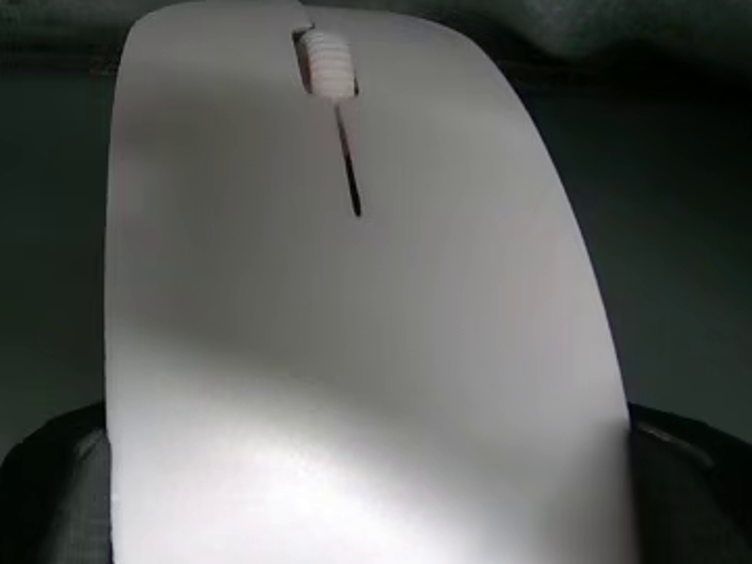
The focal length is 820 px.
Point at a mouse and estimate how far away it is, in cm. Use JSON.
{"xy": [369, 490], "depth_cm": 8.4}
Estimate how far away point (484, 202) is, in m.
0.107
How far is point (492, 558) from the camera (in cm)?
8.2
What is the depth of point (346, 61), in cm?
11.6
